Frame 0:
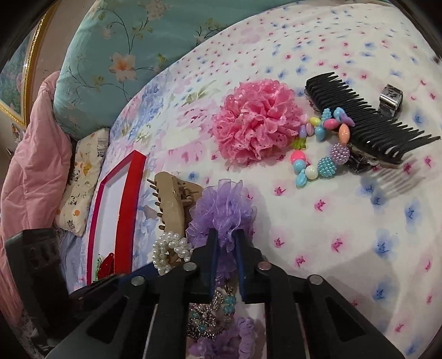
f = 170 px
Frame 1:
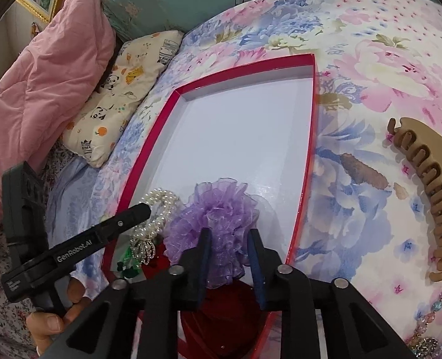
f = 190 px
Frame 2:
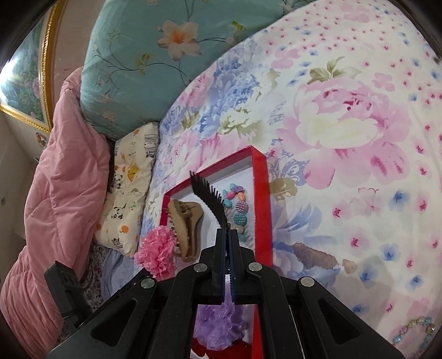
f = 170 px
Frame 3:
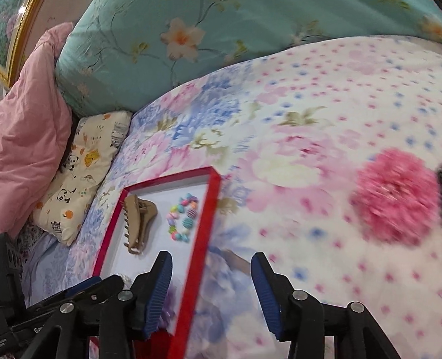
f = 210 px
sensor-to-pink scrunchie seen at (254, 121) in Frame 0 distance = 0.127 m
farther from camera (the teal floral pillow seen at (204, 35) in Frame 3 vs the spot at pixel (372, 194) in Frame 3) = the teal floral pillow seen at (204, 35) in Frame 3
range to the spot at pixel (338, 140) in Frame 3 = 0.237 m
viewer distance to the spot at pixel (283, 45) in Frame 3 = 0.334 m
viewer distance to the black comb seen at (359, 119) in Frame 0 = 0.082 m
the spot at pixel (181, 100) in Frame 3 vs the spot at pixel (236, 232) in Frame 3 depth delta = 0.213 m
